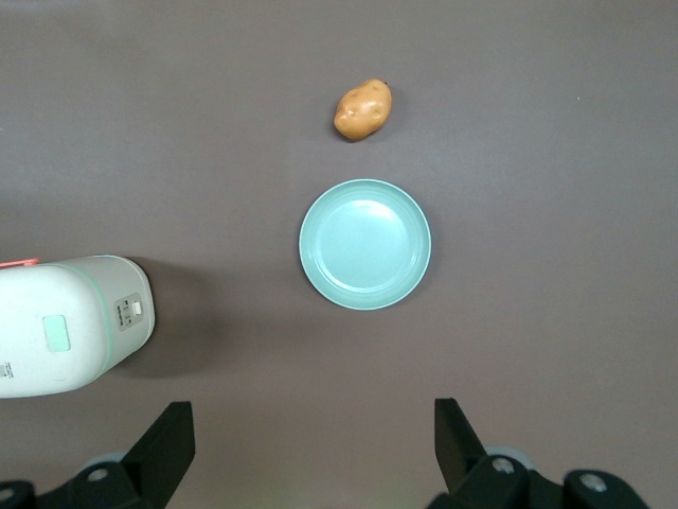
<question>Looking at the orange-brown potato at (363, 109), how wide is it?</question>
<answer>66mm</answer>
<question>Looking at the pale green round plate at (366, 244), how wide is it?</question>
<answer>200mm</answer>
<question>Let me know the length of the orange-brown potato at (363, 109).</question>
<answer>93mm</answer>
<question>Find the depth of the pale green round plate at (366, 244).</question>
<answer>633mm</answer>
<question>Please report the distance between the lens and the orange-brown potato at (363, 109).</question>
<answer>568mm</answer>
